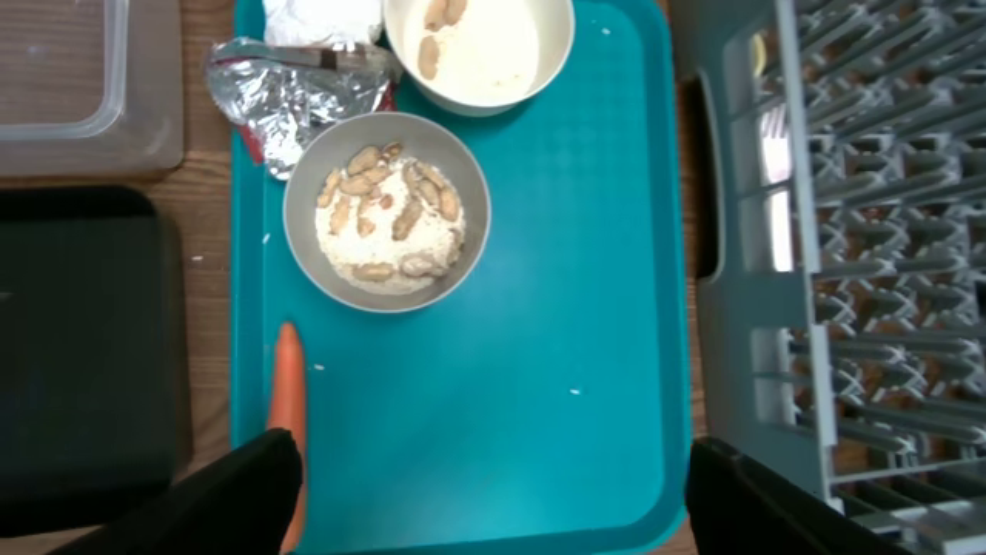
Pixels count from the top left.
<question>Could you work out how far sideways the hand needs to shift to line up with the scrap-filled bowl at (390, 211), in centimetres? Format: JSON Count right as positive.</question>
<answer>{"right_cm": -6.8}</answer>
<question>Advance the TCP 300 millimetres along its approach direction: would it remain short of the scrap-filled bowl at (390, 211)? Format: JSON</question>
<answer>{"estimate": false}</answer>
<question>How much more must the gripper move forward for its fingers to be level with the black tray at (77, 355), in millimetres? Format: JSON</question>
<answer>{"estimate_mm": 184}</answer>
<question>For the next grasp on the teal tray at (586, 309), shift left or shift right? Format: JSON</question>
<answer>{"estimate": "right"}</answer>
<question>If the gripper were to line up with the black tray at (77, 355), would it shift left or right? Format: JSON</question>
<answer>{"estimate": "left"}</answer>
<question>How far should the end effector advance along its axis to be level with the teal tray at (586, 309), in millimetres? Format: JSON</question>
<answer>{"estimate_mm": 242}</answer>
